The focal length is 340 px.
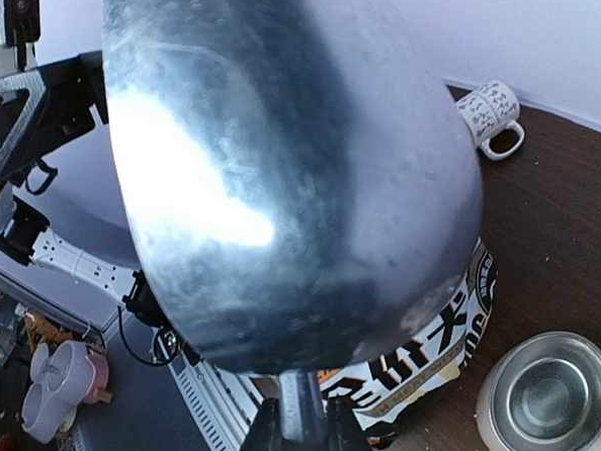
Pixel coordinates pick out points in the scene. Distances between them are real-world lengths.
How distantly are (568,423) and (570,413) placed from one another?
12mm

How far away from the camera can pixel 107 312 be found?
74.4cm

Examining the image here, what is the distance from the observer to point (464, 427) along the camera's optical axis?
327mm

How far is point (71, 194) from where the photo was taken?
1.951ft

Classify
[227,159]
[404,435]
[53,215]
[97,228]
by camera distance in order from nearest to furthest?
1. [227,159]
2. [404,435]
3. [53,215]
4. [97,228]

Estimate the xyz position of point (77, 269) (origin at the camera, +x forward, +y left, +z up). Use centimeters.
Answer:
(48.1, 36.7, -7.2)

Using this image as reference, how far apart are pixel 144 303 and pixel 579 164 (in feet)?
2.46

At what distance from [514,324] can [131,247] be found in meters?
0.76

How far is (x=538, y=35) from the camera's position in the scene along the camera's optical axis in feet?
1.42

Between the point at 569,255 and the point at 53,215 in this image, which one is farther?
the point at 53,215

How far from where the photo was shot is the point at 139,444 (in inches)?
19.90

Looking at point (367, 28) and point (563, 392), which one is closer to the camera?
point (367, 28)

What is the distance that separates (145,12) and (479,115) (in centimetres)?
55.2

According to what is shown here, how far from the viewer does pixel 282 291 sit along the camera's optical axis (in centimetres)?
5.7

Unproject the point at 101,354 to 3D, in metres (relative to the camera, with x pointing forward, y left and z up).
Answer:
(0.665, 0.460, -0.297)

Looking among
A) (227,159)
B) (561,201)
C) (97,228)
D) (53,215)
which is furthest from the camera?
(97,228)

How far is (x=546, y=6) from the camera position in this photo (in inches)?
14.85

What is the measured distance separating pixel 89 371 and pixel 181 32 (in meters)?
0.76

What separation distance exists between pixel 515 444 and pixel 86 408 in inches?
33.02

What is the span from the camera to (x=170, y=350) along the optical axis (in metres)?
0.61

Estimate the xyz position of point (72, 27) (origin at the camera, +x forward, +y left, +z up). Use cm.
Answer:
(45.2, 41.1, 35.7)

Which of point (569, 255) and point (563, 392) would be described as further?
point (569, 255)

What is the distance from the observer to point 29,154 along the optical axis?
0.18 m
